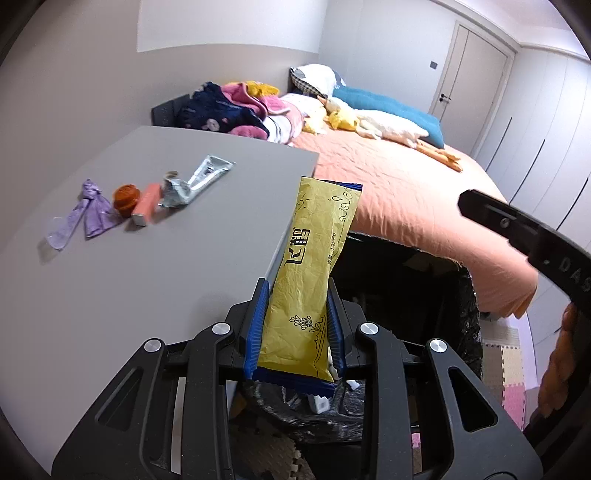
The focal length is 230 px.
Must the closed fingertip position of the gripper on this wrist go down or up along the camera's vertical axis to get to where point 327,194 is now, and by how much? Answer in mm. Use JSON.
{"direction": "up", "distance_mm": 61}

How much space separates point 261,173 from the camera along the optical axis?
0.356m

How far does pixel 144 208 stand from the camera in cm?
24.0

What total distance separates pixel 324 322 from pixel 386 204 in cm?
87.5

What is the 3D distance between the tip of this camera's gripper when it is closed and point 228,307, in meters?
0.099

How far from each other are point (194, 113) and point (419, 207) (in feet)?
3.118

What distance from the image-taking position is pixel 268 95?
0.841m

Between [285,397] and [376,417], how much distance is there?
41.1 centimetres

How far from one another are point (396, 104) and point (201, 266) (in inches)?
83.32

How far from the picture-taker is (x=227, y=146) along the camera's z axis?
1.349 feet

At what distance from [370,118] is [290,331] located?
1.663 meters

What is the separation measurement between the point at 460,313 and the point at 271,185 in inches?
16.67

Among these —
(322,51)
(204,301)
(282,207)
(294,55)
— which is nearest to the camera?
(204,301)

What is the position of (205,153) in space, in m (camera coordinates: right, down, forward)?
(-0.172, -0.152, 0.385)

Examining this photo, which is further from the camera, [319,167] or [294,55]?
[294,55]

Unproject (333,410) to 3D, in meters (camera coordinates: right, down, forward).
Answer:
(0.074, 0.360, 0.357)

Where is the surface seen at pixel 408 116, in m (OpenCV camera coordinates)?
(0.912, -0.970, 1.529)

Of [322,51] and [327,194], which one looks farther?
[322,51]

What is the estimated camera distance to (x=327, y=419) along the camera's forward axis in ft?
0.701

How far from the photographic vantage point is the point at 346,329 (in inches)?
3.15

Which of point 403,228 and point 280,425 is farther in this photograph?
point 403,228

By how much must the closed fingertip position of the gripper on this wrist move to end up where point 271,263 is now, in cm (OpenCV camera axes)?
(-2.8, -0.3, 11.1)

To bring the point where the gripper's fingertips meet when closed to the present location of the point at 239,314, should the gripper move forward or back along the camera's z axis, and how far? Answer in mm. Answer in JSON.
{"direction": "back", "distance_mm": 40}

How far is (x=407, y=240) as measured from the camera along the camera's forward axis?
2.806ft

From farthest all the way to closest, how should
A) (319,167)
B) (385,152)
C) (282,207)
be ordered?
(385,152), (319,167), (282,207)

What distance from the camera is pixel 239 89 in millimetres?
593

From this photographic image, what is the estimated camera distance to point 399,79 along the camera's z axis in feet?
7.063
